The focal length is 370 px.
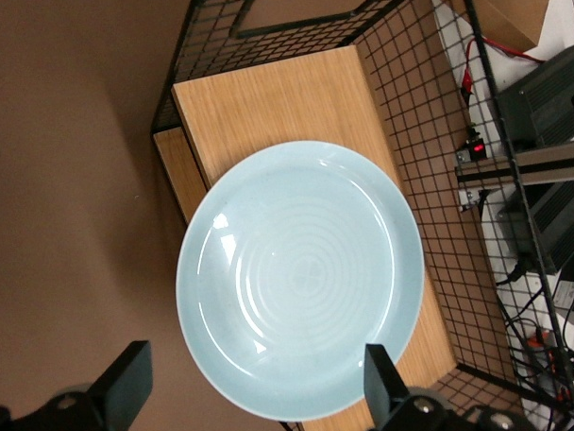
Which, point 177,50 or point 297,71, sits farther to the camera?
point 297,71

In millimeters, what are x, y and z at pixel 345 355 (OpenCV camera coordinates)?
(42, 102, 264)

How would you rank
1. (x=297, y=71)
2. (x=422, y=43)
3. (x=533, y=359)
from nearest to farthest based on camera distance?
(x=297, y=71), (x=422, y=43), (x=533, y=359)

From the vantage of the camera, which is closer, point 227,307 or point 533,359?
point 227,307

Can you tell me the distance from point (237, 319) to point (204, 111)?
13.6 centimetres

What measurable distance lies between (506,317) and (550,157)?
285 millimetres

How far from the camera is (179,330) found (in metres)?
0.377

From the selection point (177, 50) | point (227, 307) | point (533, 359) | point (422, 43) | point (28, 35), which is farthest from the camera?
point (533, 359)

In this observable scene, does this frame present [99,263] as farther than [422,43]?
No

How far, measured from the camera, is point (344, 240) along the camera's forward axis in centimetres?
26.5

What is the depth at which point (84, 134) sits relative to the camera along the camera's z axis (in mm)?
354

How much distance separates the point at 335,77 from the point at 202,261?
0.167 m

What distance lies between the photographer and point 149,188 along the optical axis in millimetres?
377

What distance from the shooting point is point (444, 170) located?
551mm

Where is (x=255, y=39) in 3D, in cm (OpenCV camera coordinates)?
(-1.9, -10.3, 21.5)

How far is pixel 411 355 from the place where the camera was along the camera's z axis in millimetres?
306

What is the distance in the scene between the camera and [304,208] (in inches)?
9.91

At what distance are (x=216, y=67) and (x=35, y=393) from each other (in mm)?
323

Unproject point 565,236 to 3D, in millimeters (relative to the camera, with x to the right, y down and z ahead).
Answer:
(450, 34, 586)

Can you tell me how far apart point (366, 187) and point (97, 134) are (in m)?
0.268

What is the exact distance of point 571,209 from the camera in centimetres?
59.4

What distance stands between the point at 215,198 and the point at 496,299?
551 mm

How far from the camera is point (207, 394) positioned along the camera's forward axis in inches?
15.18
